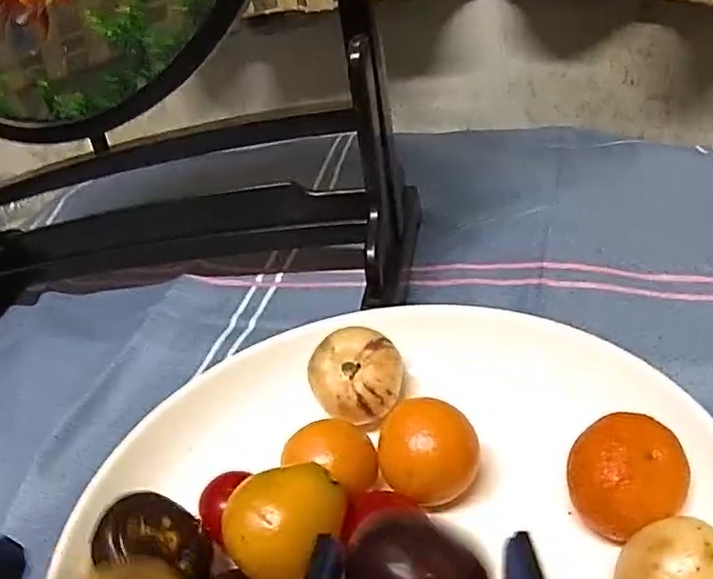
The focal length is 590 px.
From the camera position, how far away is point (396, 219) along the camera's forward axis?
1.040 ft

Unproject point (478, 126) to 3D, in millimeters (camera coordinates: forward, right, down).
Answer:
(950, 196, -281)

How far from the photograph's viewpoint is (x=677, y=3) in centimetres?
71.1

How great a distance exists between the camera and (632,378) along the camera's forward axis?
207mm

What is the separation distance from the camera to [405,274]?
1.047 feet

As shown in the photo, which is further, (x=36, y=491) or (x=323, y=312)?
(x=323, y=312)

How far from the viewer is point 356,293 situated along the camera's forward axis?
0.34 meters

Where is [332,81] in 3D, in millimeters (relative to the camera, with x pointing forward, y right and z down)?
(963, -48, -359)

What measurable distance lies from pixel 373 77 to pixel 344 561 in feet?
0.77

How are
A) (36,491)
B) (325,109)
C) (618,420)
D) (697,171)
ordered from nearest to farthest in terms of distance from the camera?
(618,420)
(36,491)
(325,109)
(697,171)

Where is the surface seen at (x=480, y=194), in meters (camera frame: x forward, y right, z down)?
(0.388, 0.082, -0.066)

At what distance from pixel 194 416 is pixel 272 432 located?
0.115 ft

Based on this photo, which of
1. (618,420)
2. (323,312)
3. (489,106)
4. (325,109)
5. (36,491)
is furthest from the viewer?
(489,106)

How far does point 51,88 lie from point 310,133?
171mm

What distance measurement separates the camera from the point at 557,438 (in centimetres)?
21.3

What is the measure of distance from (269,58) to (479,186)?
700 millimetres

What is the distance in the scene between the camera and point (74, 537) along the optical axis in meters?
0.19

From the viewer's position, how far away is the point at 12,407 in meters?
0.31

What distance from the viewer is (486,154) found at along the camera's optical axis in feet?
1.44

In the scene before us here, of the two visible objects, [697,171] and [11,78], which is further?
[697,171]

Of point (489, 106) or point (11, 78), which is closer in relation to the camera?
point (11, 78)

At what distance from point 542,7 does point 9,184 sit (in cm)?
75.7

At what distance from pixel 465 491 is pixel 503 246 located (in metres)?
0.17
